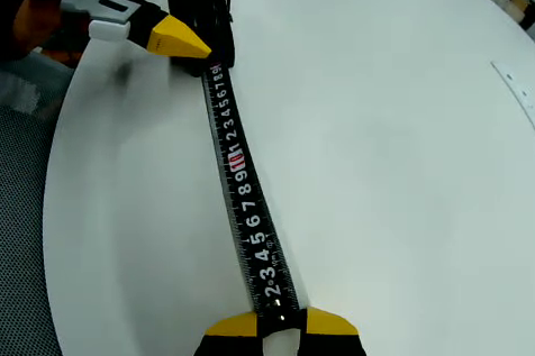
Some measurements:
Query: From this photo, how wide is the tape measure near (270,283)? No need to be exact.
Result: 2 cm
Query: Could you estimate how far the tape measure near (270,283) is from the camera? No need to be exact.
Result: 11 cm
